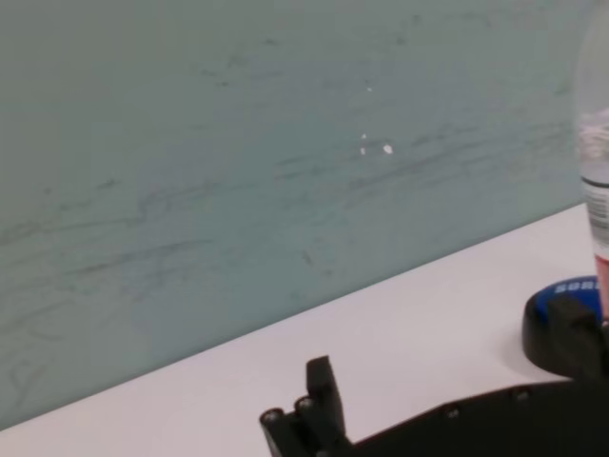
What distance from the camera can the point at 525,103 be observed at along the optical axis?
59.6 cm

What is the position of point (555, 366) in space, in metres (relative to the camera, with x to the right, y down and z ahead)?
(0.143, 0.074, 0.338)

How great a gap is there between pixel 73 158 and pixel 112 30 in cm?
10.2

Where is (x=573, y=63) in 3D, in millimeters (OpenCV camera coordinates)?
(277, -186, 611)

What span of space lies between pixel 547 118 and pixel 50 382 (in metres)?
0.54

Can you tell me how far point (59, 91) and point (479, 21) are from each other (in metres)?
0.39

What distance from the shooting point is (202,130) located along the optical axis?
0.48 meters

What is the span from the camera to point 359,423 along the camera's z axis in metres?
0.34

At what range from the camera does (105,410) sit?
0.44 meters

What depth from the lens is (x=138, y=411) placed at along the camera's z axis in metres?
0.43

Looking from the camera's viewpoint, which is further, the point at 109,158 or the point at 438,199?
the point at 438,199

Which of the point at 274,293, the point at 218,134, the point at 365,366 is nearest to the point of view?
the point at 365,366

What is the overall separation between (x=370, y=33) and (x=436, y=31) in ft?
0.23

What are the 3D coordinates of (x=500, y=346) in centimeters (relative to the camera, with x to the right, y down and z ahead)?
(12.8, 7.3, 39.1)

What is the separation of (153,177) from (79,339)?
0.475 ft

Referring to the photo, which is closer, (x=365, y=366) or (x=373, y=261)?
(x=365, y=366)

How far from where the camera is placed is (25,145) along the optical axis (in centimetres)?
43.1

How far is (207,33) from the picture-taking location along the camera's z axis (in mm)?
467

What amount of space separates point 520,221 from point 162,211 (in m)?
0.38

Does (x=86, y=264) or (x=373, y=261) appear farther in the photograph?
(x=373, y=261)

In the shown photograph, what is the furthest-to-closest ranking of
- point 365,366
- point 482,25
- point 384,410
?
point 482,25 → point 365,366 → point 384,410

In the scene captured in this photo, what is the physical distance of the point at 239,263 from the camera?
50.9 centimetres

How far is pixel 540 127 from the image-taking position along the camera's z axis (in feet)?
2.00
